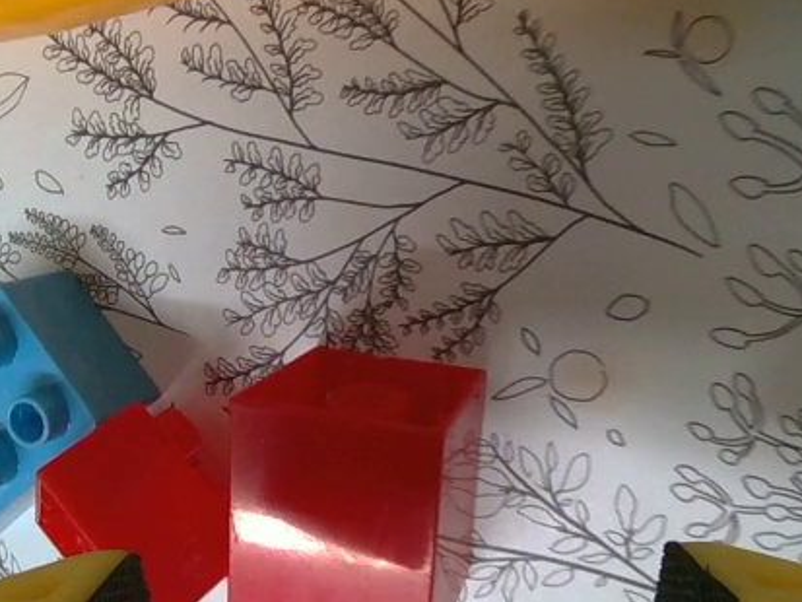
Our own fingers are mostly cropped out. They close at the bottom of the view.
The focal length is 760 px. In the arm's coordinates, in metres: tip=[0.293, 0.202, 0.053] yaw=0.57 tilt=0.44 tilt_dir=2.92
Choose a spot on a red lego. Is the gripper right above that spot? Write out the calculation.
Red lego: at (356, 447)
Spot straight below the gripper: (424, 547)
Gap right in the image ≈ -0.009 m
Gap up in the image ≈ 0.013 m
Image right, in the arm's axes = (cos(yaw), sin(yaw)) = (cos(0.57), sin(0.57)) = (0.842, 0.540)
Image up, in the arm's axes = (-sin(yaw), cos(yaw)) = (-0.540, 0.842)
Move = gap right × image right + gap up × image up = -0.009 × (0.842, 0.540) + 0.013 × (-0.540, 0.842) = (-0.015, 0.006) m
New position = tip + move = (0.293, 0.202) + (-0.015, 0.006) = (0.278, 0.208) m
Length of the move = √((-0.015)² + 0.006²) = 0.016 m
Lined up (within 0.02 m)? 0.016 < 0.02, so yes
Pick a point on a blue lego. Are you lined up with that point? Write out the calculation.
Blue lego: at (32, 369)
Spot straight below the gripper: (424, 547)
Gap right in the image ≈ -0.075 m
Gap up in the image ≈ 0.018 m
Image right, in the arm's axes = (cos(yaw), sin(yaw)) = (cos(0.57), sin(0.57)) = (0.842, 0.540)
Image up, in the arm's axes = (-sin(yaw), cos(yaw)) = (-0.540, 0.842)
Move = gap right × image right + gap up × image up = -0.075 × (0.842, 0.540) + 0.018 × (-0.540, 0.842) = (-0.073, -0.025) m
New position = tip + move = (0.293, 0.202) + (-0.073, -0.025) = (0.220, 0.177) m
Length of the move = √((-0.073)² + (-0.025)²) = 0.077 m
Lined up (within 0.02 m)? 0.077 ≥ 0.02, so no
